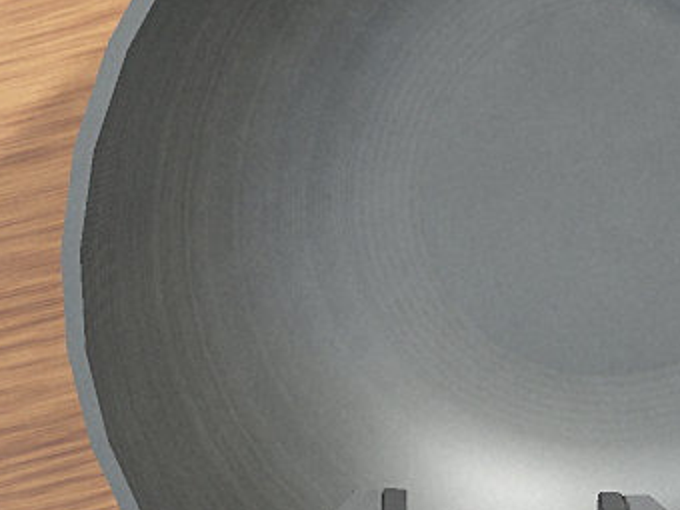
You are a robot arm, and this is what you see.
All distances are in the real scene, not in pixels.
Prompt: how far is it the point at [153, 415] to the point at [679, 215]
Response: 11.3 centimeters

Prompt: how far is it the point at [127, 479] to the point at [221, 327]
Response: 3.9 centimeters

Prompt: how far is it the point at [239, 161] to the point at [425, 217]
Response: 4.4 centimeters

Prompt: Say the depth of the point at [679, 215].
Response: 27.2 centimeters

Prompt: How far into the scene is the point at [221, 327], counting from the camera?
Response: 25.7 centimeters

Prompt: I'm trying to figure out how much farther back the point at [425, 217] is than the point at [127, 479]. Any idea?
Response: 4.5 centimeters

